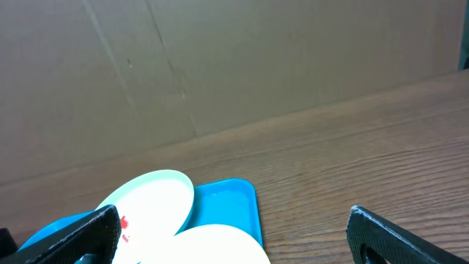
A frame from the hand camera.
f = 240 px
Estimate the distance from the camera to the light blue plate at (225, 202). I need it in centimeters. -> 37.9 centimeters or so.
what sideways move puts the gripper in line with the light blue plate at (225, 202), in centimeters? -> Estimate: 1.3 centimeters left.
